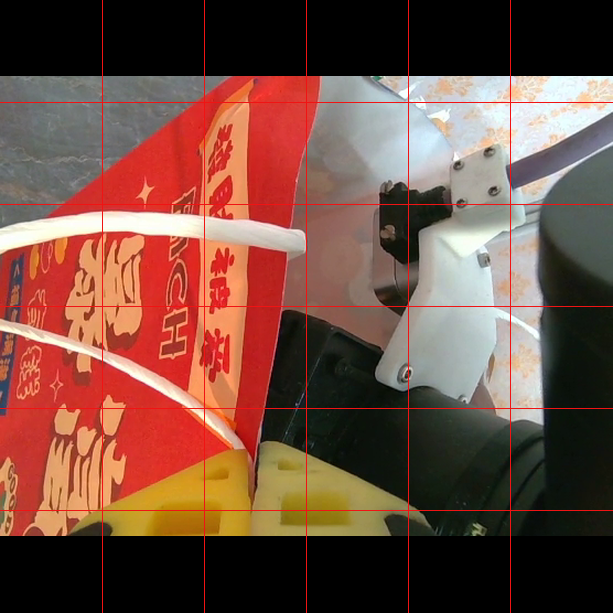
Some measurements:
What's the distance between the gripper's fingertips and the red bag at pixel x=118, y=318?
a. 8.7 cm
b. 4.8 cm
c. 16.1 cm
a
